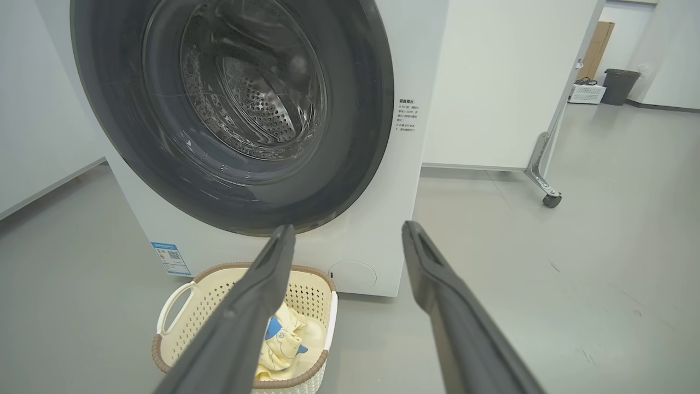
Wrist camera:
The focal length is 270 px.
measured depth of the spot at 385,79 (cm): 33
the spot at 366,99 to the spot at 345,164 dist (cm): 10
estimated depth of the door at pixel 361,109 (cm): 37
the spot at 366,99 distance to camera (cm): 36
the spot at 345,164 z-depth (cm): 41
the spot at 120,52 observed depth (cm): 38
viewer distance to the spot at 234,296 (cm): 8
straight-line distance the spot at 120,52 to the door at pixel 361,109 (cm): 36
